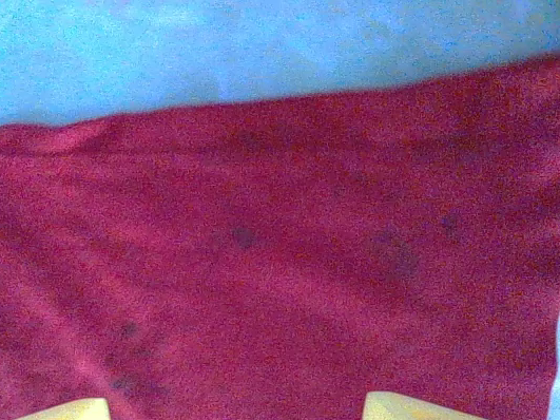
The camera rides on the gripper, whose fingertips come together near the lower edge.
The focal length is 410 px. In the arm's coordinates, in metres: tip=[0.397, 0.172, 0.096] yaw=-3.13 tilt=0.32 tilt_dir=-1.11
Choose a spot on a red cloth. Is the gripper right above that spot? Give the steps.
Red cloth: pixel (223, 269)
Spot straight below the gripper: (263, 313)
Error right in the picture ≈ -0.017 m
Error up in the picture ≈ 0.018 m
Picture right, in the arm's axes = (cos(yaw), sin(yaw)) = (cos(-3.13), sin(-3.13)) = (-1.000, -0.012)
Picture up, in the arm's axes = (-sin(yaw), cos(yaw)) = (0.012, -1.000)
Move = error right × picture right + error up × picture up = -0.017 × (-1.000, -0.012) + 0.018 × (0.012, -1.000) = (0.017, -0.018) m
Goal = tip + move = (0.397, 0.172) + (0.017, -0.018) = (0.414, 0.154) m
Length of the move = √(0.017² + (-0.018)²) = 0.025 m
Lined up (within 0.02 m)? 0.025 ≥ 0.02, so no
